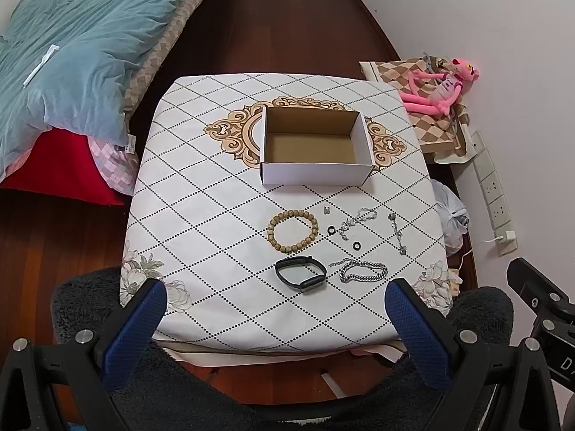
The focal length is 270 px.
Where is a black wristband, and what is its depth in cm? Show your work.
Pixel: (300, 273)
Opposite edges: (280, 280), (324, 265)
Span in pixels = sqrt((324 - 280)^2 + (280 - 265)^2) = 46 px
True span: about 6.9 cm
Distance = focal length * true span / span in pixels = 270 * 6.9 / 46 = 40.5 cm
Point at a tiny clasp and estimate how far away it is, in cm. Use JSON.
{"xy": [327, 209], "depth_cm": 43.2}
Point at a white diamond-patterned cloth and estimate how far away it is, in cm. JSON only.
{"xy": [203, 229], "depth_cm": 41.6}
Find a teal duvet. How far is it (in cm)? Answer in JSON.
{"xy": [69, 56], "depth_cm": 39.5}
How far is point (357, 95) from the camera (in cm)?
56.0
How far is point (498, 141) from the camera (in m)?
0.62
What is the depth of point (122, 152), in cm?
54.7
